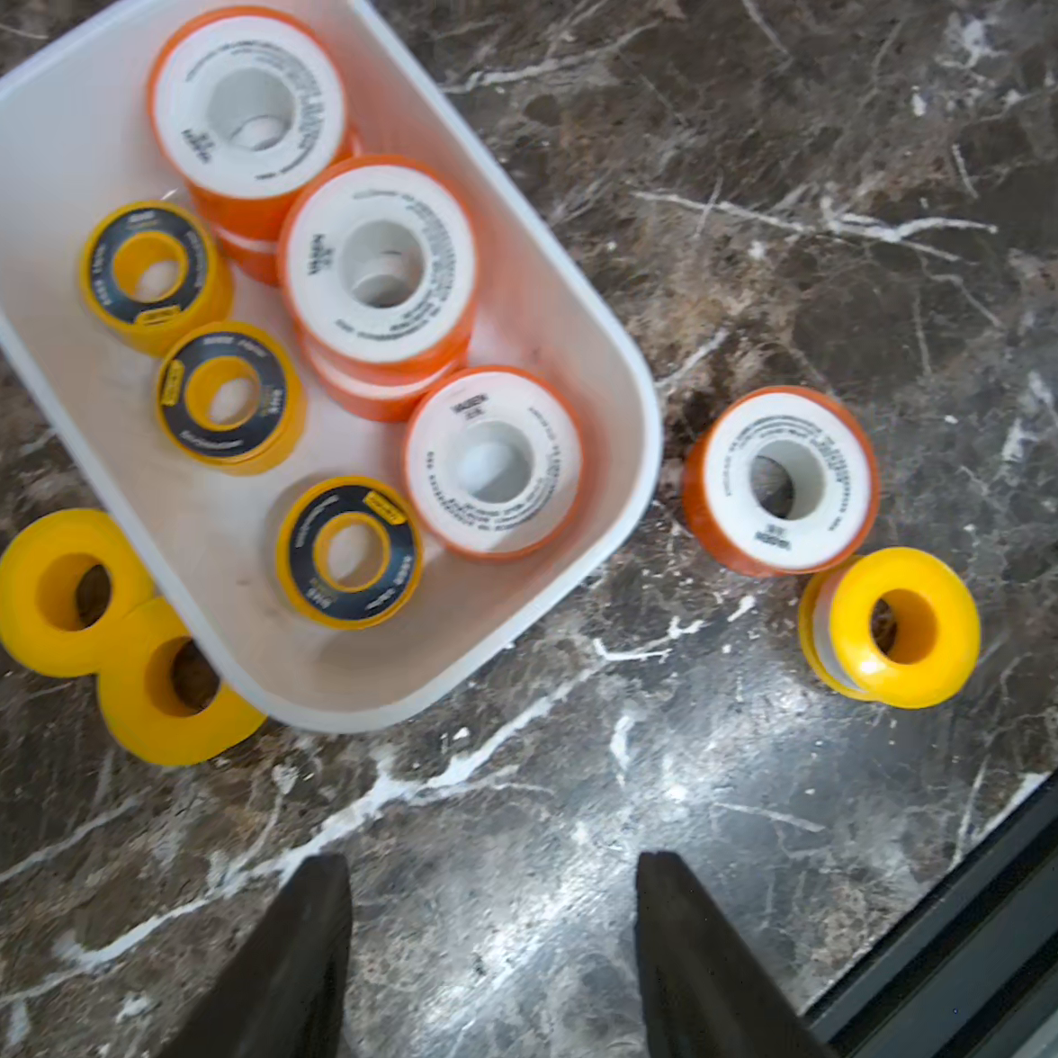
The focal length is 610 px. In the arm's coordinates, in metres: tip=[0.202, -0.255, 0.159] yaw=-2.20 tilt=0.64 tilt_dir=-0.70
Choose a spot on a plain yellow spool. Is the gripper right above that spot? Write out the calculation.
Plain yellow spool: pixel (174, 736)
Spot straight below the gripper: (470, 738)
Offset right in the picture: about -0.107 m
Offset up in the picture: about 0.005 m
Picture right, in the arm's axes = (cos(yaw), sin(yaw)) = (cos(-2.20), sin(-2.20)) = (-0.589, -0.808)
Picture up, in the arm's axes = (-sin(yaw), cos(yaw)) = (0.808, -0.589)
Move = offset right * picture right + offset up * picture up = -0.107 * (-0.589, -0.808) + 0.005 * (0.808, -0.589) = (0.067, 0.084) m
Target = tip + move = (0.202, -0.255) + (0.067, 0.084) = (0.269, -0.171) m
Length of the move = sqrt(0.067^2 + 0.084^2) = 0.107 m
Lined up (within 0.02 m)? 0.107 >= 0.02, so no
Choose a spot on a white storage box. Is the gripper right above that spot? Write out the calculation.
White storage box: pixel (48, 155)
Spot straight below the gripper: (470, 738)
Offset right in the picture: about -0.158 m
Offset up in the picture: about 0.203 m
Picture right, in the arm's axes = (cos(yaw), sin(yaw)) = (cos(-2.20), sin(-2.20)) = (-0.589, -0.808)
Picture up, in the arm's axes = (-sin(yaw), cos(yaw)) = (0.808, -0.589)
Move = offset right * picture right + offset up * picture up = -0.158 * (-0.589, -0.808) + 0.203 * (0.808, -0.589) = (0.257, 0.008) m
Target = tip + move = (0.202, -0.255) + (0.257, 0.008) = (0.459, -0.247) m
Length of the move = sqrt(0.257^2 + 0.008^2) = 0.257 m
Lined up (within 0.02 m)? 0.257 >= 0.02, so no
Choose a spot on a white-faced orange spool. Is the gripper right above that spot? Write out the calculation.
White-faced orange spool: pixel (792, 429)
Spot straight below the gripper: (470, 738)
Offset right in the picture: about 0.129 m
Offset up in the picture: about 0.115 m
Picture right, in the arm's axes = (cos(yaw), sin(yaw)) = (cos(-2.20), sin(-2.20)) = (-0.589, -0.808)
Picture up, in the arm's axes = (-sin(yaw), cos(yaw)) = (0.808, -0.589)
Move = offset right * picture right + offset up * picture up = 0.129 * (-0.589, -0.808) + 0.115 * (0.808, -0.589) = (0.017, -0.172) m
Target = tip + move = (0.202, -0.255) + (0.017, -0.172) = (0.219, -0.427) m
Length of the move = sqrt(0.017^2 + (-0.172)^2) = 0.173 m
Lined up (within 0.02 m)? 0.173 >= 0.02, so no
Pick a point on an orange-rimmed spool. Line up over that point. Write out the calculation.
Orange-rimmed spool: pixel (246, 73)
Spot straight below the gripper: (470, 738)
Offset right in the picture: about -0.085 m
Offset up in the picture: about 0.231 m
Picture right, in the arm's axes = (cos(yaw), sin(yaw)) = (cos(-2.20), sin(-2.20)) = (-0.589, -0.808)
Picture up, in the arm's axes = (-sin(yaw), cos(yaw)) = (0.808, -0.589)
Move = offset right * picture right + offset up * picture up = -0.085 * (-0.589, -0.808) + 0.231 * (0.808, -0.589) = (0.237, -0.067) m
Target = tip + move = (0.202, -0.255) + (0.237, -0.067) = (0.439, -0.322) m
Length of the move = sqrt(0.237^2 + (-0.067)^2) = 0.246 m
Lined up before the move (within 0.02 m)? 0.246 >= 0.02, so no
